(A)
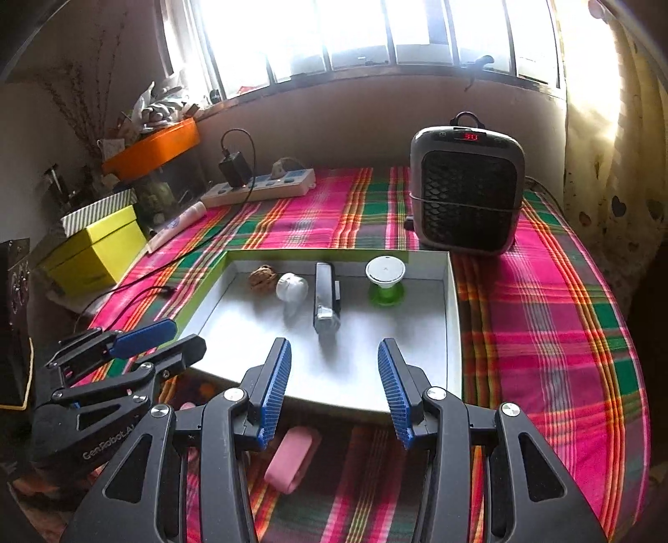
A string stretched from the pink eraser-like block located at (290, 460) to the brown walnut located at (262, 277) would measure 173 millimeters.
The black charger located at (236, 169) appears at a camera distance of 445 millimeters.
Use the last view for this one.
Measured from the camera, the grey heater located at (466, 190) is 205 millimeters away.
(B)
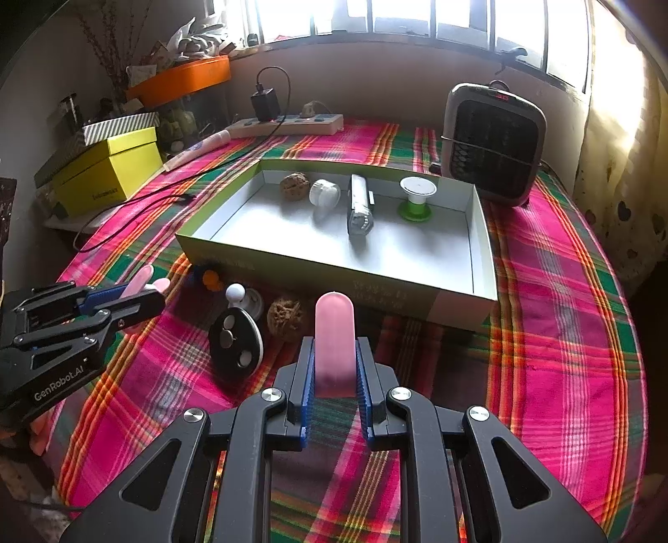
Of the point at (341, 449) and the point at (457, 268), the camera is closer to the point at (341, 449).
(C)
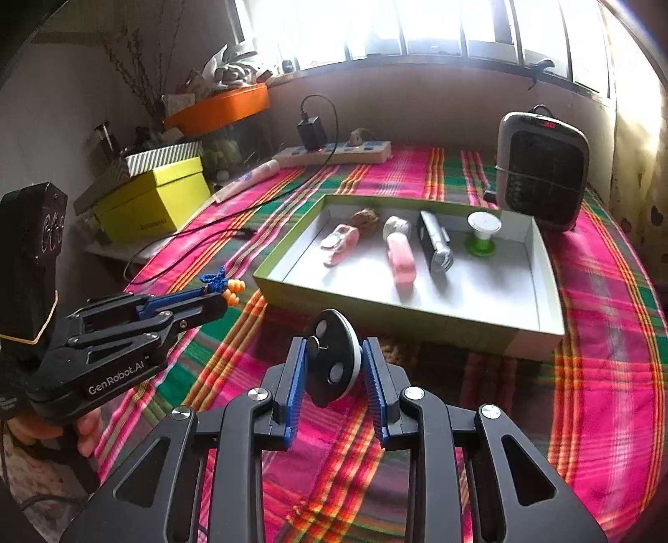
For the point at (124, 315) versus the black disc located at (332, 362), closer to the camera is the black disc located at (332, 362).
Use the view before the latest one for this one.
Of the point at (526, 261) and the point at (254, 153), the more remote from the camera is the point at (254, 153).
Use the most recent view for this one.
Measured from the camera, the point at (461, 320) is 142 millimeters away.
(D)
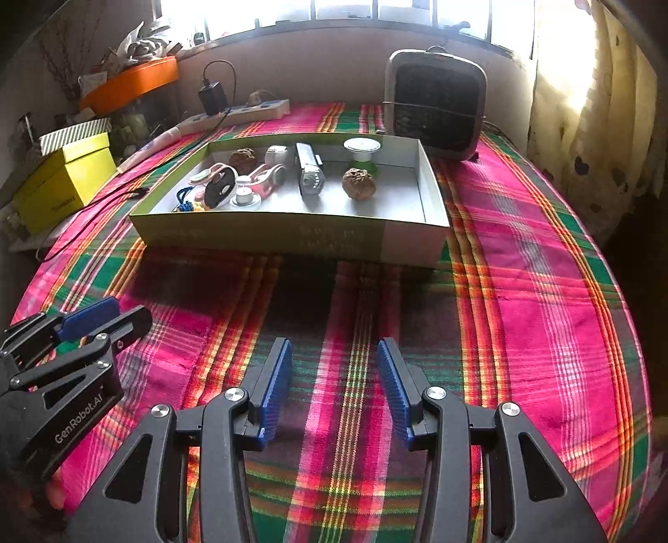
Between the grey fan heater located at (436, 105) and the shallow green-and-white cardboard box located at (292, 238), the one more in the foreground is the shallow green-and-white cardboard box.
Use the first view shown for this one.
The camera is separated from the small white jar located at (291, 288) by 234 millimeters.
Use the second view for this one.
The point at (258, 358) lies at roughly 133 millimeters from the camera.
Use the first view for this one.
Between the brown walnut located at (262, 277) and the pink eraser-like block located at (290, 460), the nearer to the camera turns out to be the pink eraser-like block.
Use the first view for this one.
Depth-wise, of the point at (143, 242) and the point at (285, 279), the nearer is the point at (285, 279).
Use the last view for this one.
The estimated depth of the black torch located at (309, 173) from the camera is 197 millimeters.
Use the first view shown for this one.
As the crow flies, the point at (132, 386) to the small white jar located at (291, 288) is 162 millimeters.
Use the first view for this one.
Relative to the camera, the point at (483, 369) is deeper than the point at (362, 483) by 39 millimeters.
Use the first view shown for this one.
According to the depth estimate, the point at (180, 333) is 214 millimeters from the camera.
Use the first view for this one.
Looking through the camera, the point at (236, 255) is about 283 millimeters away.
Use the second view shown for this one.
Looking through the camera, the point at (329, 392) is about 102 millimeters away.
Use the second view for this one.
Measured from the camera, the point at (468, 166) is 235 millimeters away.
